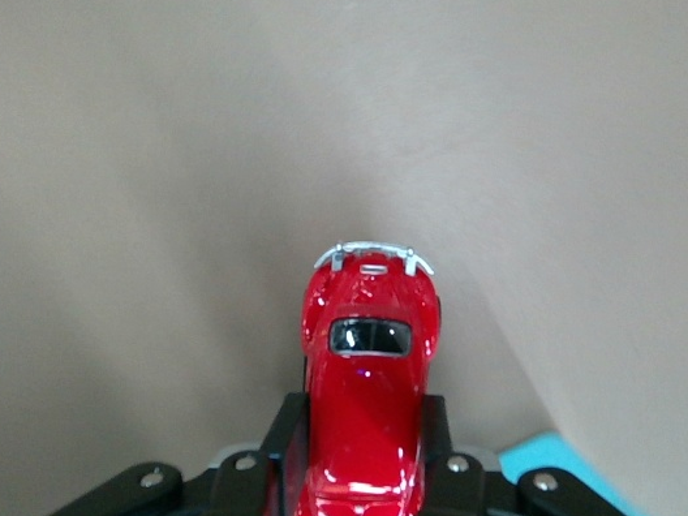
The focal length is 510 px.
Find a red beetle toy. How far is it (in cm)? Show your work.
Location: (373, 305)
Opposite edges: (311, 395), (421, 399)
Span in the image = √((421 − 311)² + (399 − 395)²) = 110 px
Physical span ≈ 3.3 cm
Distance from the camera = focal length × physical span ÷ span in the image = 510 × 3.3 ÷ 110 = 15.3 cm
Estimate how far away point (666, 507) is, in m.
0.302
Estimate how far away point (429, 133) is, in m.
0.275
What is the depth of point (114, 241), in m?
0.272
